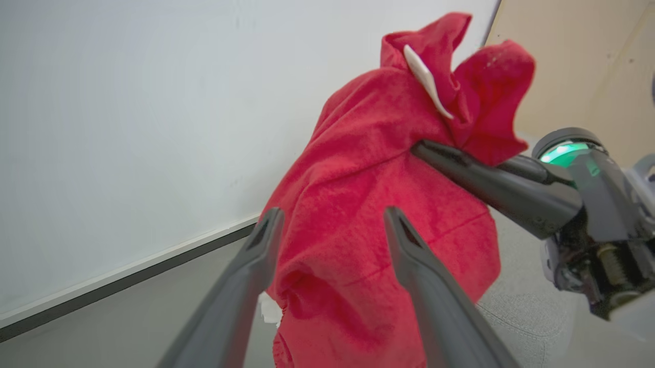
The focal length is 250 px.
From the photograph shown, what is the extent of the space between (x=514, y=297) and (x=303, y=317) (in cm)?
37.9

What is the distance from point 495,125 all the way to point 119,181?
640 mm

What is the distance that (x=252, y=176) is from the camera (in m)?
0.73

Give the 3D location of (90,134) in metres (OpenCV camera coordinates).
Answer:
(-0.434, -0.113, 0.437)

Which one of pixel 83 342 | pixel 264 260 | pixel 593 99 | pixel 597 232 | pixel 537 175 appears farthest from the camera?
pixel 593 99

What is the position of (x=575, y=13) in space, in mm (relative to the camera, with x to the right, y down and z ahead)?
(854, -631, 799)

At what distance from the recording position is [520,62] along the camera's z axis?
0.11 metres

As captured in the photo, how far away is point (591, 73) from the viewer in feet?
2.79

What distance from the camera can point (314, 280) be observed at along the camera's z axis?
0.12 m

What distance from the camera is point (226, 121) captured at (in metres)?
0.60

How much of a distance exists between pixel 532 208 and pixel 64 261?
2.503 ft

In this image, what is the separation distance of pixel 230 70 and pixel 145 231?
428 millimetres

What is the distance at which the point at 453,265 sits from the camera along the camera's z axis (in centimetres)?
12.5

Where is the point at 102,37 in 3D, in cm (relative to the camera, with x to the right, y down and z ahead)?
(-37.5, -26.4, 39.1)

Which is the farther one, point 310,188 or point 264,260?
point 310,188

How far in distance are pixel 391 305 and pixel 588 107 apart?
1.29m

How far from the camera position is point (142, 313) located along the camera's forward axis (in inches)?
23.55

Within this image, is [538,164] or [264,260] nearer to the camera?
[264,260]

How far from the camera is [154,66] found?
457mm

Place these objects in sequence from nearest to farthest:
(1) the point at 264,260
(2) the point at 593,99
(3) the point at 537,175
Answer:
(1) the point at 264,260 → (3) the point at 537,175 → (2) the point at 593,99

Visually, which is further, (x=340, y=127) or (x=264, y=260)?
(x=340, y=127)

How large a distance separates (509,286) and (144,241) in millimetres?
756

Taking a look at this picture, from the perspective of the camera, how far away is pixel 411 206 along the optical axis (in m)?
0.13
